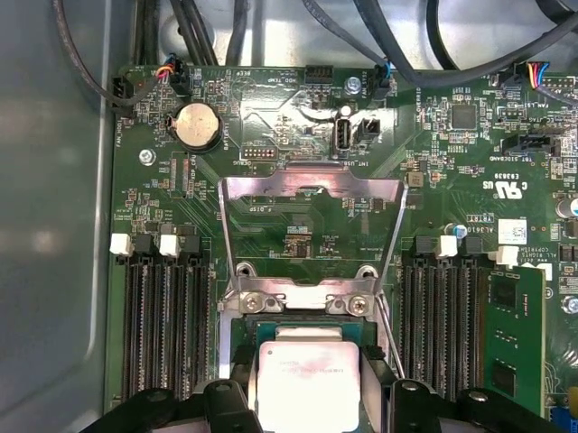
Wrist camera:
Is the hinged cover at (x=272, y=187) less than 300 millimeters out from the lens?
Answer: yes
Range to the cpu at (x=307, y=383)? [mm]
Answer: around 146 millimeters
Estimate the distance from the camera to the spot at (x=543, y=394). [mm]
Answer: around 126 millimeters
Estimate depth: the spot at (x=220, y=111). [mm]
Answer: around 166 millimeters
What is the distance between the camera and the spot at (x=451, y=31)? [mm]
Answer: around 180 millimeters
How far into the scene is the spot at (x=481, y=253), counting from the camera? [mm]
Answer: around 154 millimeters
